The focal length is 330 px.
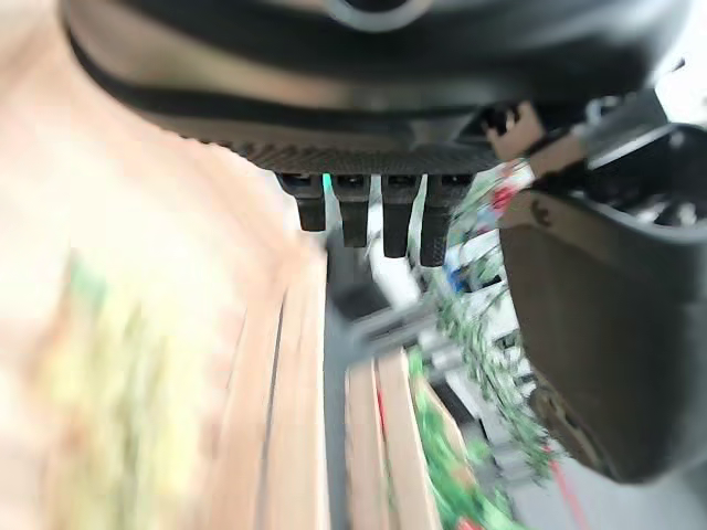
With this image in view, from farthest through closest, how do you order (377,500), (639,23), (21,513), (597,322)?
1. (377,500)
2. (21,513)
3. (597,322)
4. (639,23)

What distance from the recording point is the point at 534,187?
6.4 cm

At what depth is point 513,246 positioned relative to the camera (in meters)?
0.073

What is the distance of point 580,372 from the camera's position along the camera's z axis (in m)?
0.072

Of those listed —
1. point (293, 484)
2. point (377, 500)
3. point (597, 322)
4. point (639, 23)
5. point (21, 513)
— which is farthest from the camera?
point (377, 500)

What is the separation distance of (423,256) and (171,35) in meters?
0.134

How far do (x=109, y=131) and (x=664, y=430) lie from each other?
408 millimetres

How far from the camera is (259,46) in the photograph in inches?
1.70

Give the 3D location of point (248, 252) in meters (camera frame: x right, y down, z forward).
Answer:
(-0.149, -0.031, 0.411)

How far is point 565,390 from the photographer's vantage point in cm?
7.9

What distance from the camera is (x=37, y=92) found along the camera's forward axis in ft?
0.895

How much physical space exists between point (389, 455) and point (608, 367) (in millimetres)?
573

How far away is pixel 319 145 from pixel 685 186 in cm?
6.0

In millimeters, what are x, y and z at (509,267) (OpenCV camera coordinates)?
(32, -2, 77)

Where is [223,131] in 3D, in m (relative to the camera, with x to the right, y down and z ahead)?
(-0.024, -0.024, 0.056)

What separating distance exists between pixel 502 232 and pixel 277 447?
0.321 meters

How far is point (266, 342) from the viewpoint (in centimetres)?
40.3

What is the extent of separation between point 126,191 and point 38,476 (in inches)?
9.64

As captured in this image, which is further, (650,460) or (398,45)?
(650,460)

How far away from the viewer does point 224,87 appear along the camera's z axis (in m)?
0.048

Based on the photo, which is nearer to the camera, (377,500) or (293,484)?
(293,484)

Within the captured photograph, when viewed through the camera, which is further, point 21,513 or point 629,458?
point 21,513

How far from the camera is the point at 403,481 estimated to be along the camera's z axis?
1.721 ft
